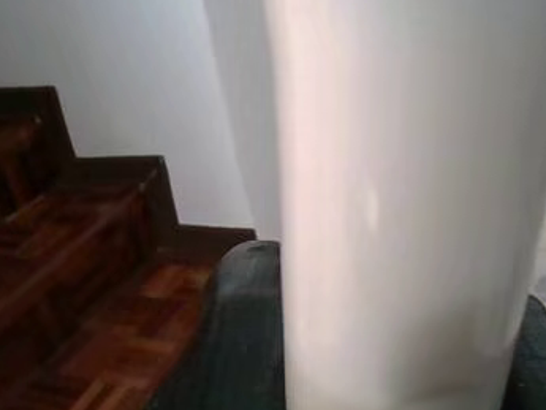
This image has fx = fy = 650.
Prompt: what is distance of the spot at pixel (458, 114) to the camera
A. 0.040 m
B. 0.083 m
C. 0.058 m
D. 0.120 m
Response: C.

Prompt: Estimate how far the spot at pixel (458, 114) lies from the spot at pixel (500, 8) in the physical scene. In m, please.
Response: 0.010 m

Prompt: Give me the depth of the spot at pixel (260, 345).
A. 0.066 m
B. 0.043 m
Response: A.

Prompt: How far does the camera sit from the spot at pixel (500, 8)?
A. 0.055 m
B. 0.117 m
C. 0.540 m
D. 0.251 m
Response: A.

